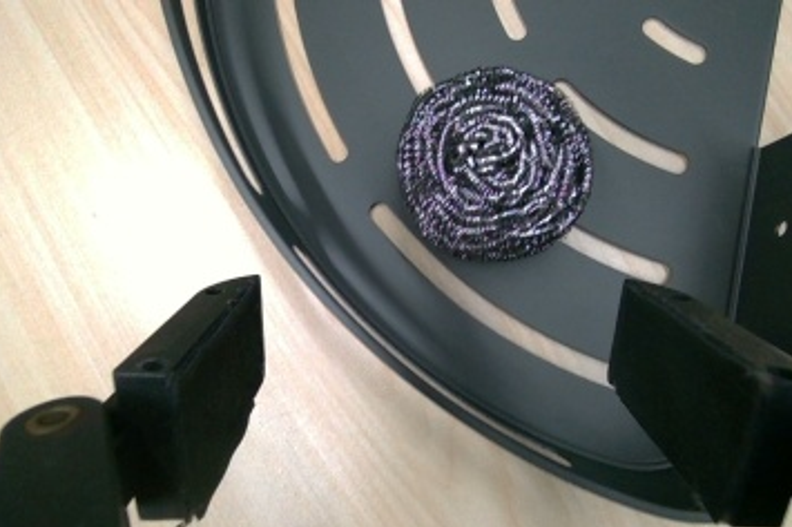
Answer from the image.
Q: What's the actual width across the round steel-wool scourer at (494, 150) in centimeters?
A: 5.6 cm
Q: depth of the round steel-wool scourer at (494, 150)
Report lengths in centimeters.
A: 14.0 cm
